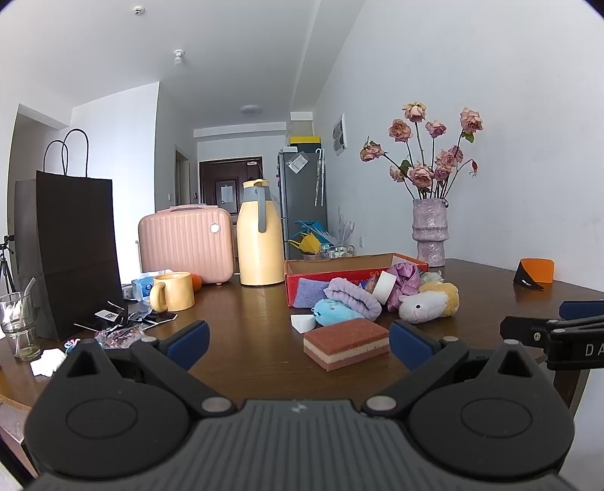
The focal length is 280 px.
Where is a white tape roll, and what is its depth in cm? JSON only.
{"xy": [384, 285], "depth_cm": 49.1}
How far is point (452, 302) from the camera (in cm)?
42.8
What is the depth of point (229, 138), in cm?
473.9
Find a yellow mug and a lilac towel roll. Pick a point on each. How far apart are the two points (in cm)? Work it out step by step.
Yellow mug: pixel (173, 289), depth ≈ 57.6 cm
Lilac towel roll: pixel (342, 290), depth ≈ 47.5 cm
Gap across the image ≈ 35.3 cm
Depth gap = 57.6 - 47.5 = 10.1 cm
Straight-line distance = √(gap across the image² + depth gap²) = √(35.3² + 10.1²) = 36.7 cm
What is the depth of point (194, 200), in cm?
454.1
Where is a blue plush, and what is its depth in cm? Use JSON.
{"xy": [328, 312], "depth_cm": 44.5}
